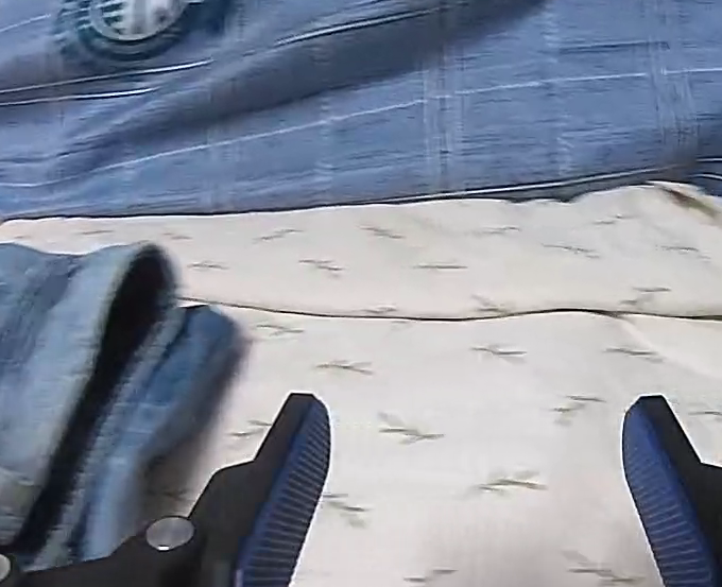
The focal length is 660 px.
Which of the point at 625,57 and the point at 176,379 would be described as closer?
the point at 176,379

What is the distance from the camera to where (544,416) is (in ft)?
0.855

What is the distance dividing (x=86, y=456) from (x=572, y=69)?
363 mm

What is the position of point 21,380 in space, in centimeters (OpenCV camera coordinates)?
(-14.4, 3.9, 24.7)

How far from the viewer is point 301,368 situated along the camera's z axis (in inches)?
12.42

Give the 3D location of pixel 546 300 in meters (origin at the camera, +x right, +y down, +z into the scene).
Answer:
(0.092, 0.004, 0.318)

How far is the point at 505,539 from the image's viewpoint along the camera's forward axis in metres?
0.220

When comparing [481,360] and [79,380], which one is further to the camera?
[481,360]

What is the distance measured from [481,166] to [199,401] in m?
0.233

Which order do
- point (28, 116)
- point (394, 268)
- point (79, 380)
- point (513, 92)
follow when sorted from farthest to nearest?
1. point (28, 116)
2. point (513, 92)
3. point (394, 268)
4. point (79, 380)

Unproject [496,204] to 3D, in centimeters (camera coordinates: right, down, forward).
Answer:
(8.6, -5.6, 40.5)

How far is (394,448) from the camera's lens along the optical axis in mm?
269

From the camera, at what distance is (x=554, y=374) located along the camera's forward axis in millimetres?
280

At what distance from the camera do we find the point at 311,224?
414 millimetres

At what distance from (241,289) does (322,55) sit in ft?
0.540

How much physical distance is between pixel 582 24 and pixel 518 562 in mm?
342

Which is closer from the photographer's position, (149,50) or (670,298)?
(670,298)

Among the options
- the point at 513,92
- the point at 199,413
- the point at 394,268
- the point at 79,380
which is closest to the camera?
the point at 79,380

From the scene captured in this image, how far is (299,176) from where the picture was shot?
1.413ft

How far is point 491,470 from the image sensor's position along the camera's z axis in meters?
0.246

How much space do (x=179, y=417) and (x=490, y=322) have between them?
15.6 centimetres

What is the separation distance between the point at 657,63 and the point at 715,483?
37.7cm

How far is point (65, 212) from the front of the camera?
46.7 centimetres
